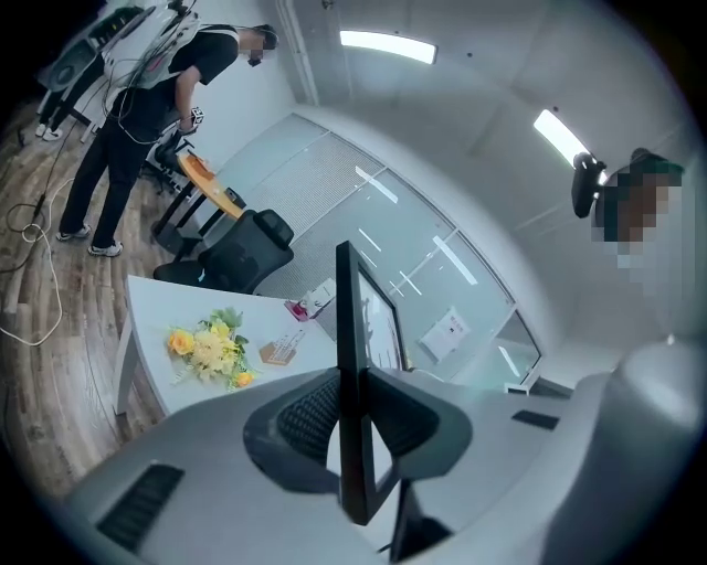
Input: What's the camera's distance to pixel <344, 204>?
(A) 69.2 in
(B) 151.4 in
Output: A
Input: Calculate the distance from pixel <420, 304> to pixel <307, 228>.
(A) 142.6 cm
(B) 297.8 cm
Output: A
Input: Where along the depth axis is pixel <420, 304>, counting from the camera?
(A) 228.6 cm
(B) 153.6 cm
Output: B
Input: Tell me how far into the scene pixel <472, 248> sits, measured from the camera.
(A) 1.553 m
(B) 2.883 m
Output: A
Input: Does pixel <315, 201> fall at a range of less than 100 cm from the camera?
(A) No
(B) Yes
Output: A
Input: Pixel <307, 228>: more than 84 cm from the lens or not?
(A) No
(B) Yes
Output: B
